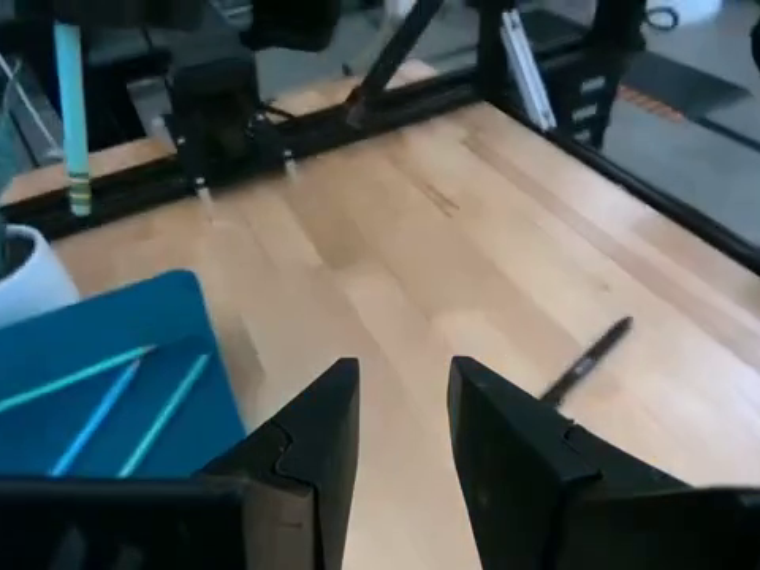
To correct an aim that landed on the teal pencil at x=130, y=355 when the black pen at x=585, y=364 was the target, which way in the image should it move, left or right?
Right
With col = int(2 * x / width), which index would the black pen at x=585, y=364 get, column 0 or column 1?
Column 1
